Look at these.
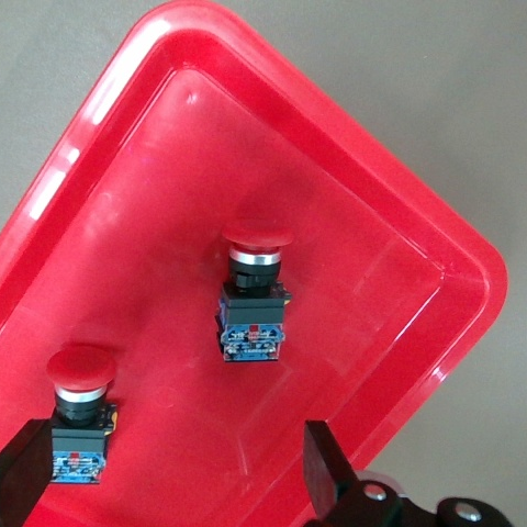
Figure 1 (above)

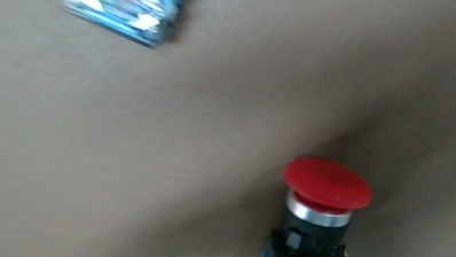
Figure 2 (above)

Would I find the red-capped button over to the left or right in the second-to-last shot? left
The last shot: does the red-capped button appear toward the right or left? right
